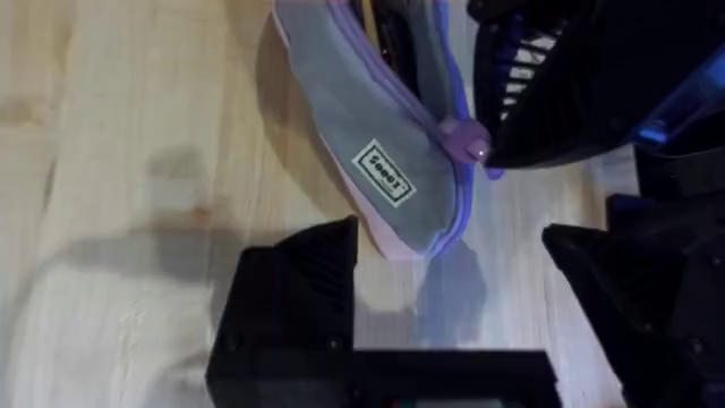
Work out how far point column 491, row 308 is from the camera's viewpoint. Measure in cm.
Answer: Roughly 30.5 centimetres
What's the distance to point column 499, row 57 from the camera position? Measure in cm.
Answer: Roughly 17.7 centimetres
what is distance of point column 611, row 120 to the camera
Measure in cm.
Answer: Roughly 12.8 centimetres
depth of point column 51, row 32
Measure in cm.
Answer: Roughly 25.5 centimetres
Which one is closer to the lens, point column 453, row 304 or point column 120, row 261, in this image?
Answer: Point column 120, row 261
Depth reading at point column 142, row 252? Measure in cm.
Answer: Roughly 24.3 centimetres
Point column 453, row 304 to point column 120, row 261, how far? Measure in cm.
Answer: Roughly 21.7 centimetres
